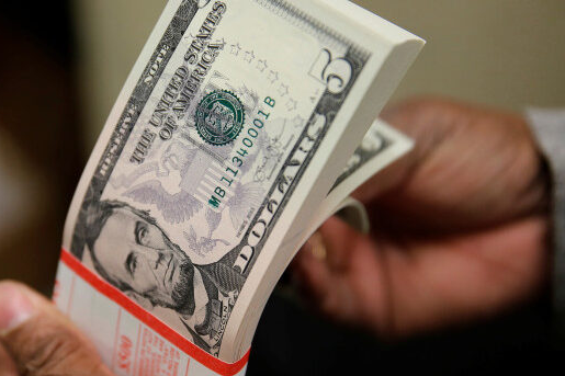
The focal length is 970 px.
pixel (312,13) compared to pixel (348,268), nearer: pixel (312,13)
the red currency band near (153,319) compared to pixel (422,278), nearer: the red currency band near (153,319)
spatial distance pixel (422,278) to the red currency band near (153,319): 15.8 centimeters
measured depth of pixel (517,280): 40.9 centimeters
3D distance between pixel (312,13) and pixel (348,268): 16.4 centimeters
